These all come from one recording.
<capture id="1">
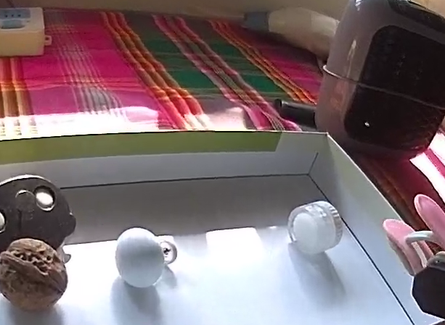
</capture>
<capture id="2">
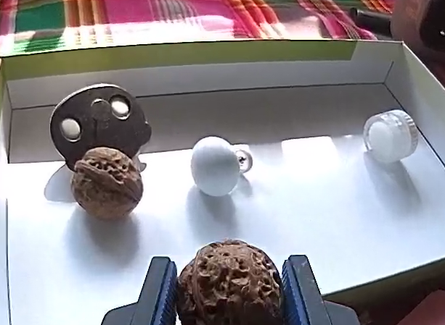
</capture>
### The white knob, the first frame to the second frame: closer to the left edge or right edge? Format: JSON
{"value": "right edge"}

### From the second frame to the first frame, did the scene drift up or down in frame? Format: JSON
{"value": "down"}

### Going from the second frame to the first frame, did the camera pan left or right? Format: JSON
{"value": "right"}

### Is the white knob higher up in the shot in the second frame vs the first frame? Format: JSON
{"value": "yes"}

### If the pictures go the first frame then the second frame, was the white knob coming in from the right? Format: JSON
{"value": "no"}

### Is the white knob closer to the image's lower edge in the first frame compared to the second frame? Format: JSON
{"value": "yes"}

